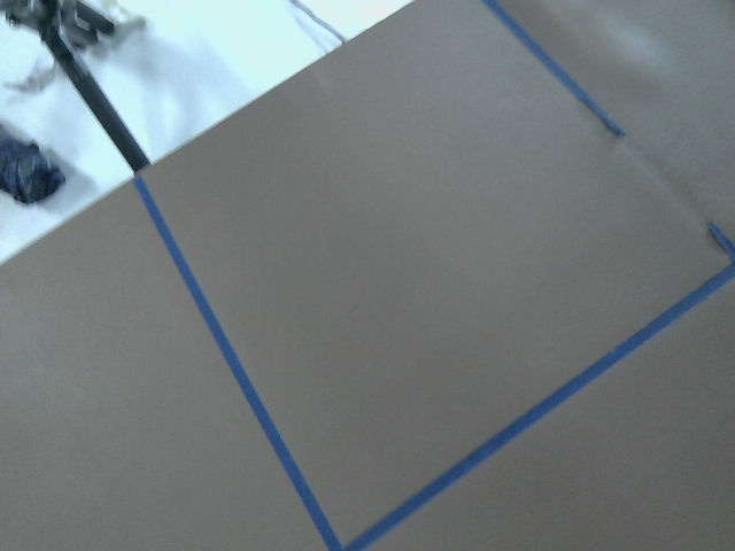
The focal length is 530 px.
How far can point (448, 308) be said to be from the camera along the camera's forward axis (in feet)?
1.462

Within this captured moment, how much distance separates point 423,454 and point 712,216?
0.994 ft

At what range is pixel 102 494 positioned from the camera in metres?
0.440

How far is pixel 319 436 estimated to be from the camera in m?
0.428

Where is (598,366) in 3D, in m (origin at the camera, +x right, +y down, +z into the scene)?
(0.179, 0.068, 0.414)

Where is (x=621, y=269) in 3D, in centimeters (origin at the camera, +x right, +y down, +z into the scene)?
(20.5, -0.8, 43.2)

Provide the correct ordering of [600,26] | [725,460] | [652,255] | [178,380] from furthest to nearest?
[600,26]
[178,380]
[652,255]
[725,460]

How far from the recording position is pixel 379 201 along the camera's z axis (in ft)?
1.602

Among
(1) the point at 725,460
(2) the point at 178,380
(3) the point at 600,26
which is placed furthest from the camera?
(3) the point at 600,26

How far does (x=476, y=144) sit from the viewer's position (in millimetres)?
492

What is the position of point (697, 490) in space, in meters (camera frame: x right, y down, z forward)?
(0.233, 0.150, 0.376)

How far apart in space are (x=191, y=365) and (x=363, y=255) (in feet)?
0.586

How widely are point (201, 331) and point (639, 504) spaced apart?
37.2cm

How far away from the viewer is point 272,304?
47.3cm

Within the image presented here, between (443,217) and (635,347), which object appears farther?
(443,217)

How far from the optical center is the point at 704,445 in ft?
1.263

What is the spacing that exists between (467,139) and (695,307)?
0.774 ft

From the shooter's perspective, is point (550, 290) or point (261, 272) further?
point (261, 272)

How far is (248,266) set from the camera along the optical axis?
0.488 m

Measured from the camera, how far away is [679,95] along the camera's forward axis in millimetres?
475

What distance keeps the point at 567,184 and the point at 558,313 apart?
11.8 cm

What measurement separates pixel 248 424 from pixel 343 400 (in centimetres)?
8.2

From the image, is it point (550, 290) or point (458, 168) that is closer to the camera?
point (550, 290)
